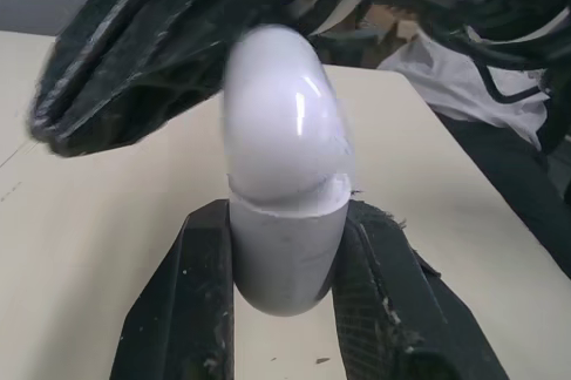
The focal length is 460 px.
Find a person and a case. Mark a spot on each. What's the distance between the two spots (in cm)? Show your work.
Person: at (453, 81), depth: about 93.9 cm
Case: at (285, 197), depth: about 6.9 cm
Difference in the image plane: about 46.5 cm
Depth difference = 93.9 - 6.9 = 87.0 cm
Total distance = sqrt(difference in the image plane^2 + depth difference^2) = sqrt(46.5^2 + 87.0^2) = 98.6 cm
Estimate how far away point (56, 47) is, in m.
0.084
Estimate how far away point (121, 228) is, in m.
0.295
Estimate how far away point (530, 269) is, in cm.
30.6
